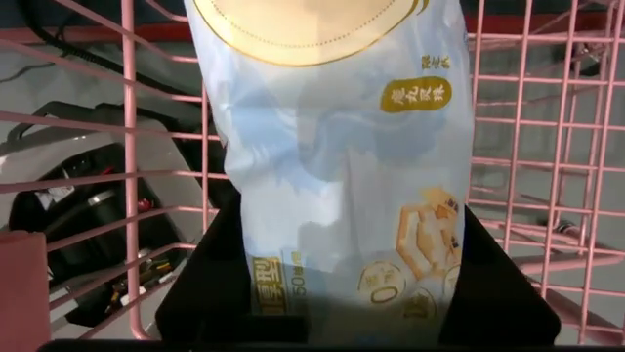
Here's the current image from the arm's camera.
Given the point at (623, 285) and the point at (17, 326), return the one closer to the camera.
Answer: point at (17, 326)
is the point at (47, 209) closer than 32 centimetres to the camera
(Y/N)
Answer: N
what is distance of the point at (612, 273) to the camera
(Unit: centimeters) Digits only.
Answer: 72.4
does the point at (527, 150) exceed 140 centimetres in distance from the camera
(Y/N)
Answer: N
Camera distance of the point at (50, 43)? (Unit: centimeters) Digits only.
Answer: 77.7
